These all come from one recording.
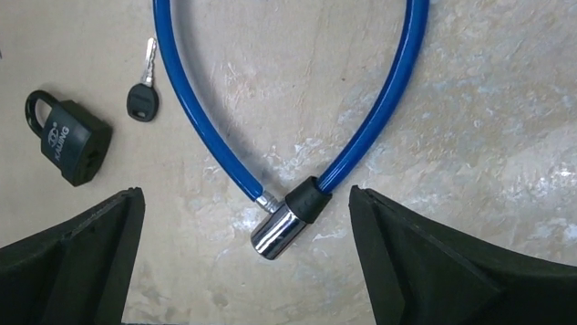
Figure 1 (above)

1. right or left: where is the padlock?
left
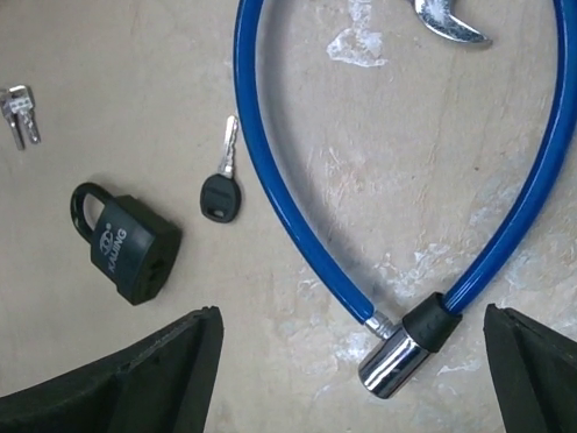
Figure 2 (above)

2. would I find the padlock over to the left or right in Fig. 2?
left
